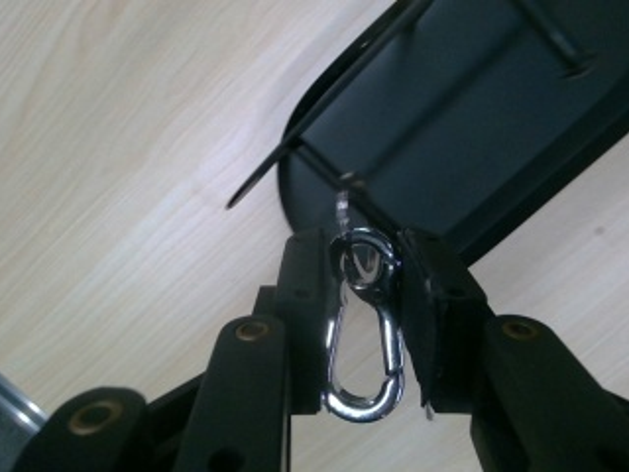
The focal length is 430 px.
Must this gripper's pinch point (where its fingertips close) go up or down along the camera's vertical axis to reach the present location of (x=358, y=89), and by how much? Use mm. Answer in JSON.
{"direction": "up", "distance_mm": 104}

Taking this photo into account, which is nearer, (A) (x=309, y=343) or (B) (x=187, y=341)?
(A) (x=309, y=343)

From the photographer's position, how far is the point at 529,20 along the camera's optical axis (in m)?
0.268

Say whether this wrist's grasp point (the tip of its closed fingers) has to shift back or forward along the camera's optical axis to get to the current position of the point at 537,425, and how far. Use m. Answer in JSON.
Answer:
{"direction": "back", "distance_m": 0.061}

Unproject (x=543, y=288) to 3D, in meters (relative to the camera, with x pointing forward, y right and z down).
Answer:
(0.301, 0.164, 0.037)

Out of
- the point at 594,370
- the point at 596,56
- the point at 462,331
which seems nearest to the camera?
the point at 462,331

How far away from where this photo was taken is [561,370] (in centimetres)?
6.2

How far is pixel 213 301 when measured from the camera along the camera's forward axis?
0.315 metres

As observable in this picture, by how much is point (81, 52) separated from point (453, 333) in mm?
314

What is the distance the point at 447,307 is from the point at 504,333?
10mm

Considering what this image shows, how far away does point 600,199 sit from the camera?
28.8 centimetres

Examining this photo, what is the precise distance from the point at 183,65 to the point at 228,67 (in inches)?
1.21

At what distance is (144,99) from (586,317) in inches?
13.72

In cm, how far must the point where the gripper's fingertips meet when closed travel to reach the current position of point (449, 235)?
20.2

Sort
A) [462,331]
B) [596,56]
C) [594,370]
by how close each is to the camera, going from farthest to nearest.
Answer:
[594,370] > [596,56] > [462,331]

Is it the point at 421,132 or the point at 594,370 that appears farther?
the point at 594,370

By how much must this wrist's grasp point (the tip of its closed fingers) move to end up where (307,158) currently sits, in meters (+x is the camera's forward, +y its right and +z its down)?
(0.178, -0.016, -0.060)

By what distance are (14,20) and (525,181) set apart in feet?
1.187

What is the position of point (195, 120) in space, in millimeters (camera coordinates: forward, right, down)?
(294, -81, -79)

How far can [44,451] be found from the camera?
0.168ft

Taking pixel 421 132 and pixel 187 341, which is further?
pixel 187 341

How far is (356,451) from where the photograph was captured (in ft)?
1.087

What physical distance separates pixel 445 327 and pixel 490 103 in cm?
24.6

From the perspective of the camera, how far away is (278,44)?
0.283 meters

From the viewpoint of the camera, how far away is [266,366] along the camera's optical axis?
6.4 centimetres

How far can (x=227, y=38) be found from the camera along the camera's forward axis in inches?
11.16

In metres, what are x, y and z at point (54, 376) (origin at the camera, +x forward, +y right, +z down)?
(0.333, -0.202, 0.109)
